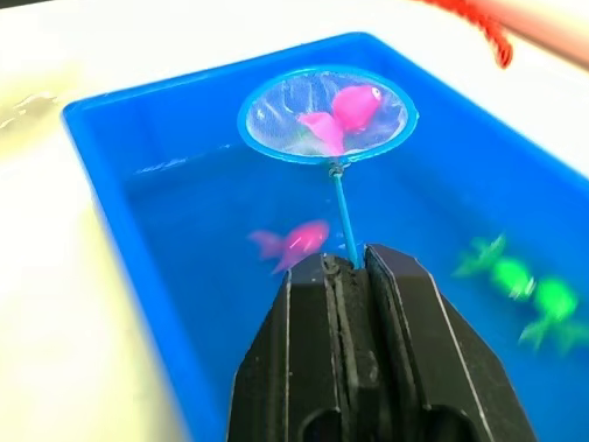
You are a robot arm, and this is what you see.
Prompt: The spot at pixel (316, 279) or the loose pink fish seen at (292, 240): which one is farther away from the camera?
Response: the loose pink fish seen at (292, 240)

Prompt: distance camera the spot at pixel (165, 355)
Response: 0.150 m

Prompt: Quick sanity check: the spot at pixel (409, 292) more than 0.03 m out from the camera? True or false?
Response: true

